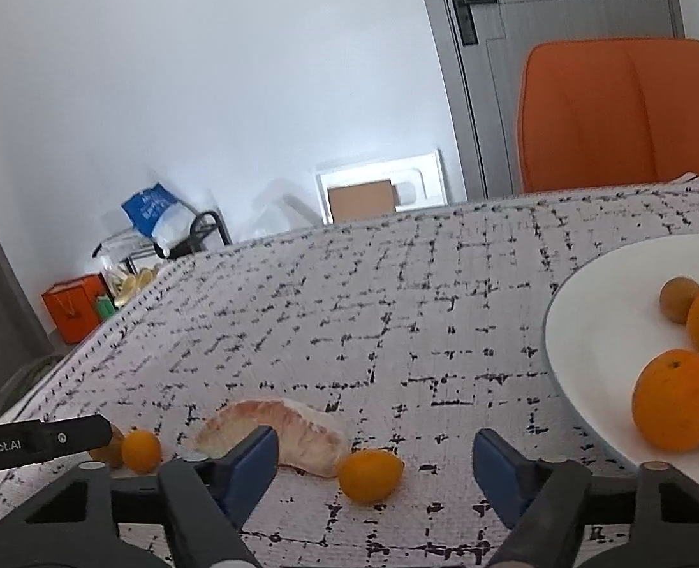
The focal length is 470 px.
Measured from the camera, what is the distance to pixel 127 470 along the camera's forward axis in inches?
9.61

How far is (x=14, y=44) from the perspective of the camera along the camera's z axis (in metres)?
1.728

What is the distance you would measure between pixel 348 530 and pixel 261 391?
0.116 meters

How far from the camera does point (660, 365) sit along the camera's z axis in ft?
0.502

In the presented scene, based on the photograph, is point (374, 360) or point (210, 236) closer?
point (374, 360)

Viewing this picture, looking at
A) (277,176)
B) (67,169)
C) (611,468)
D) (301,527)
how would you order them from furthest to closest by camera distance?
(67,169), (277,176), (301,527), (611,468)

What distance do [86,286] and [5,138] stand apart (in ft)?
3.262

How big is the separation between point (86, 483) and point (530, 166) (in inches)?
24.32

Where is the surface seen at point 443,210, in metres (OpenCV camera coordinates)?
(0.094, -0.075, 0.472)

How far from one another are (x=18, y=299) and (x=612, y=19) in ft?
9.955

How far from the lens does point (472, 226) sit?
16.47 inches

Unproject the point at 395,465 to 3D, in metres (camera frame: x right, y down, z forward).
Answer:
(0.018, 0.075, 0.186)

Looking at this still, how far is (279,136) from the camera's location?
1.730 metres

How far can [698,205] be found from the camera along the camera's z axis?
33.2cm

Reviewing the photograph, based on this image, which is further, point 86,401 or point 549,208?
point 549,208

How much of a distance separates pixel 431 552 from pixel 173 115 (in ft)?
6.437

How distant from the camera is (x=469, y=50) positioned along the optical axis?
55.59 inches

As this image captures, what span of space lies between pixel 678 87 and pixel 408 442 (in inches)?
28.17

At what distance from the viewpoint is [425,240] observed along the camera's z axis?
0.410 metres

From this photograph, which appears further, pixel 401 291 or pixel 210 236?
pixel 210 236

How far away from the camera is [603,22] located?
124.1 cm

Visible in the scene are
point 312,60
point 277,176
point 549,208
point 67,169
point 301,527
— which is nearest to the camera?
point 301,527

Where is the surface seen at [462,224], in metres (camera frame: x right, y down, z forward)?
(0.103, -0.056, 0.429)
